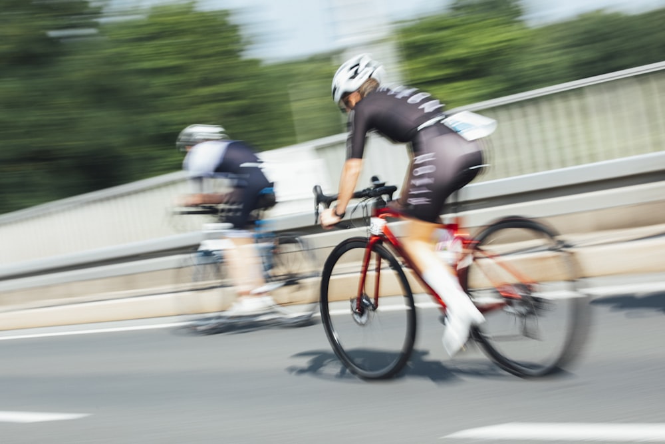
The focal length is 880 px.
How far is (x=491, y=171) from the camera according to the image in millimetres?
9336

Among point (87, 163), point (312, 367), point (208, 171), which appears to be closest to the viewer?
point (312, 367)

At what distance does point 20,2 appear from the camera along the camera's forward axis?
96.2 feet

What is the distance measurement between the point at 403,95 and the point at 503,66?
41.2 m

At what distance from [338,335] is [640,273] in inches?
117

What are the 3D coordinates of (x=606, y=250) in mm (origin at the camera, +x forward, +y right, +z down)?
(7293, 2276, 238)

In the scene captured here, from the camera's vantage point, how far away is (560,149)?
29.7ft

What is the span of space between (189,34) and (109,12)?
3.01m

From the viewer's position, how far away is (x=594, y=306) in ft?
20.8

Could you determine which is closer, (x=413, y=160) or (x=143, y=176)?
(x=413, y=160)

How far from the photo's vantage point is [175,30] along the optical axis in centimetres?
3316

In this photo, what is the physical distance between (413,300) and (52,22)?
91.7 feet

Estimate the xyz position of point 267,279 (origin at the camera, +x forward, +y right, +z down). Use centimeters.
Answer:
(774, -57, 51)

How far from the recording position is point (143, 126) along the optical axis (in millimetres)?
30312

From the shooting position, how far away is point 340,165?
10.5 meters

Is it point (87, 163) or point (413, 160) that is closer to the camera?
point (413, 160)

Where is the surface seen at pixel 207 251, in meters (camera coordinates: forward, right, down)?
(8.09, -1.15, 0.28)

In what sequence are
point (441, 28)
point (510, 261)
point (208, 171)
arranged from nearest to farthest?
point (510, 261) → point (208, 171) → point (441, 28)

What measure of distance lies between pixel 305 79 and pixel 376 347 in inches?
1271

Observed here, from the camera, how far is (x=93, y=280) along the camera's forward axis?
11.3m

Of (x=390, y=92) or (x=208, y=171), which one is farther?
(x=208, y=171)

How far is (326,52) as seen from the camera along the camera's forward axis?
41062 millimetres

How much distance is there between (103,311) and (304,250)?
355 centimetres
